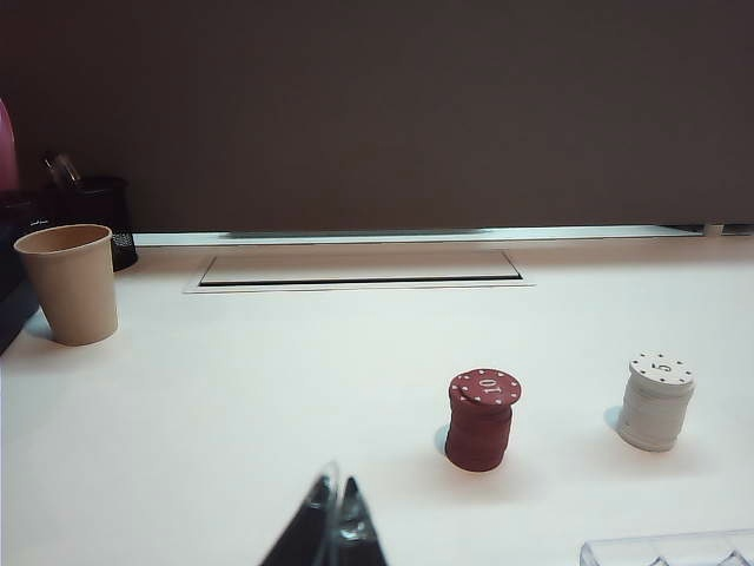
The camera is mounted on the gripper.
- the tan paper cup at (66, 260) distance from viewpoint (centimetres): 45.1
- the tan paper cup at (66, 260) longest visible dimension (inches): 4.4
